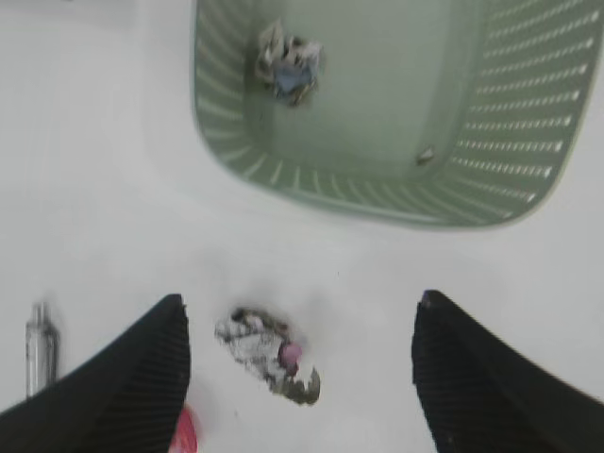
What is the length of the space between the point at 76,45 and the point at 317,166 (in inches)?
5.79

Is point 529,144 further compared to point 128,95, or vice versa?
point 128,95

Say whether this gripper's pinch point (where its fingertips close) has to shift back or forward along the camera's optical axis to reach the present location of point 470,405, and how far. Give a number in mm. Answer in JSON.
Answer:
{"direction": "back", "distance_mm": 35}

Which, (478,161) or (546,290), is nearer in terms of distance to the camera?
(478,161)

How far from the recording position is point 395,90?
0.26 m

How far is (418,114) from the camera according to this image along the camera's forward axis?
0.27m

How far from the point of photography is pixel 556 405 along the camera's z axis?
0.230 feet

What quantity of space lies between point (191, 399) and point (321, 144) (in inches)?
6.65

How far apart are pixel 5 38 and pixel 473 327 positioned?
0.28m

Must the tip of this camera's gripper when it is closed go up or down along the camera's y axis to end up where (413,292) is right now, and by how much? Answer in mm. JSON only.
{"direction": "down", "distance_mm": 25}

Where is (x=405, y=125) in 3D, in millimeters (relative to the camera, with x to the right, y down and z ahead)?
(58, -47, 267)

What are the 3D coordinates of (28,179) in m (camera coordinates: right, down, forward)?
(-0.152, -0.016, 0.259)

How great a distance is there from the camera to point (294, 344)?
0.26m

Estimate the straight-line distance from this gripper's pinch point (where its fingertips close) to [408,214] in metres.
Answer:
0.09

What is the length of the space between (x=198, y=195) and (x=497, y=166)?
0.16m

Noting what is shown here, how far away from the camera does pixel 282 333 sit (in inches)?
10.56

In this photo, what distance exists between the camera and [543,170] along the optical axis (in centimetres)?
19.1

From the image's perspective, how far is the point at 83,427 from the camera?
2.58 inches

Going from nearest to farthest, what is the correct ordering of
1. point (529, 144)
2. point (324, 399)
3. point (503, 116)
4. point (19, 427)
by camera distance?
point (19, 427) → point (529, 144) → point (503, 116) → point (324, 399)

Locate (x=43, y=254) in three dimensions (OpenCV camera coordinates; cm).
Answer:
(-14.6, 2.6, 26.3)

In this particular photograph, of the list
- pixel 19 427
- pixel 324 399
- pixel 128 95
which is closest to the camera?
pixel 19 427

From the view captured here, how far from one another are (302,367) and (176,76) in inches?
7.24

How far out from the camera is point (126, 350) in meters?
0.09

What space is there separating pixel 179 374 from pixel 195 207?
166 millimetres

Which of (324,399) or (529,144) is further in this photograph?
(324,399)

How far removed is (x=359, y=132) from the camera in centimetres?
26.5

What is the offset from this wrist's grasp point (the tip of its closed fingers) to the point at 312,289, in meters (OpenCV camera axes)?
(0.007, 0.023, 0.154)
